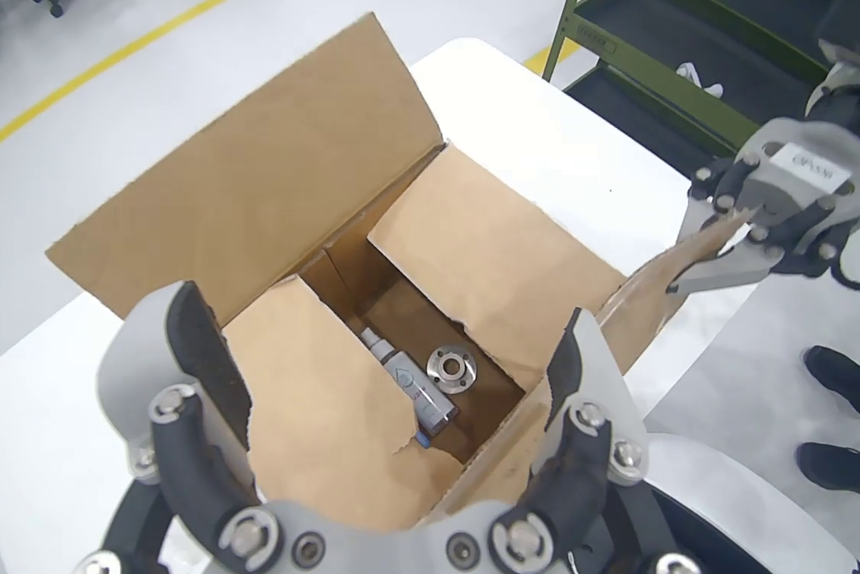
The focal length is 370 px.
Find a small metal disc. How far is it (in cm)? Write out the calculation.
Position in the image: (453, 368)
Opposite edges: (436, 349), (469, 387)
Apparent size = √((469 - 436)² + (387 - 349)²) = 50 px
Physical size ≈ 5.4 cm
Depth = focal length · physical size / apparent size = 370 · 5.4 / 50 = 40.0 cm
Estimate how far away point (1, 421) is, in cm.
44.4
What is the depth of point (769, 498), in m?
0.573
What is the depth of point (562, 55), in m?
1.483
